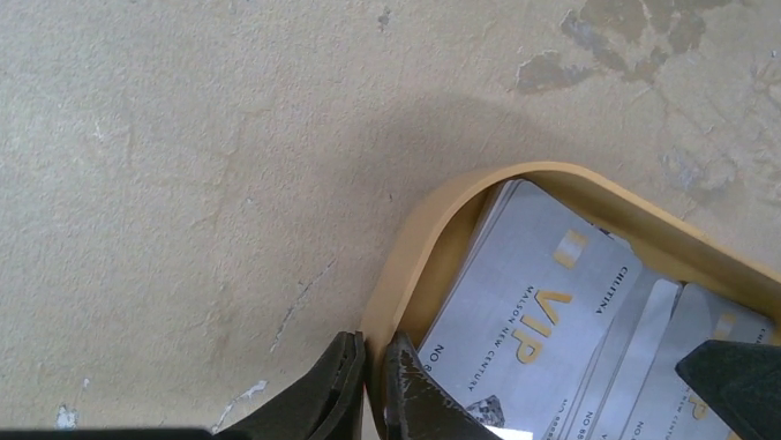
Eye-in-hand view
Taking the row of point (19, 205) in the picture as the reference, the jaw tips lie below it.
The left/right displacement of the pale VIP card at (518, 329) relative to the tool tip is 4.6 centimeters right.
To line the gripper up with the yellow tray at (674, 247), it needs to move 10.5 centimeters right.
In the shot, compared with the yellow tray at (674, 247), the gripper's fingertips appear lower.
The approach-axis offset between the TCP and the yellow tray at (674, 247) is 4.0 centimeters.
